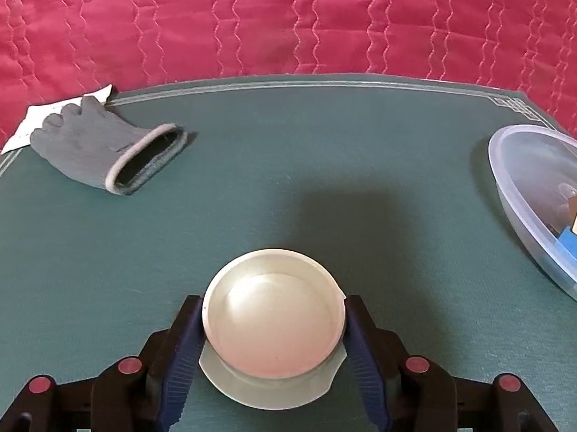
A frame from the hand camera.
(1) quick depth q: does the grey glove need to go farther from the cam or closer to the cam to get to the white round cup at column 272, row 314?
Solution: Closer.
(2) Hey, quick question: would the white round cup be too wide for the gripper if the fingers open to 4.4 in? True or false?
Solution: False.
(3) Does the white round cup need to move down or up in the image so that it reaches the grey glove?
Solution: Up.
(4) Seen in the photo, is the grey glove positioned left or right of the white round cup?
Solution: Left.
